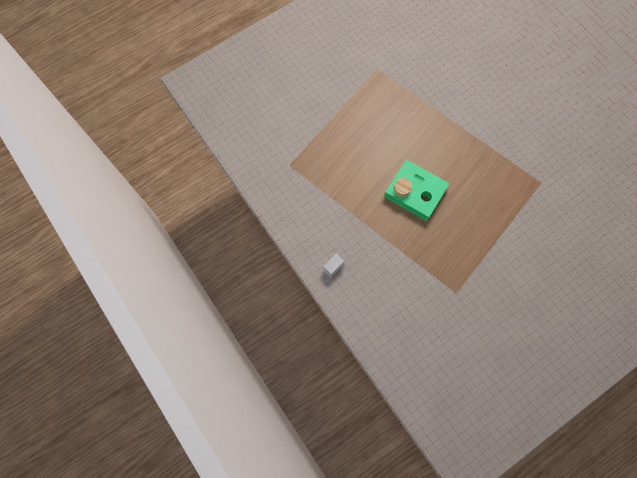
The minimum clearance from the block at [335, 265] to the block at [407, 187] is 0.167m.
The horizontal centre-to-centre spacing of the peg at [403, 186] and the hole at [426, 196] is 0.051m.
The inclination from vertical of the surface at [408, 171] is 89°.
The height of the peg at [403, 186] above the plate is 0.016m.
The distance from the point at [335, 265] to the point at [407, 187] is 0.217m.
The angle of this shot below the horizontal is 73°.
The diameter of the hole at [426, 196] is 0.023m.
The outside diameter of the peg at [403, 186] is 0.035m.
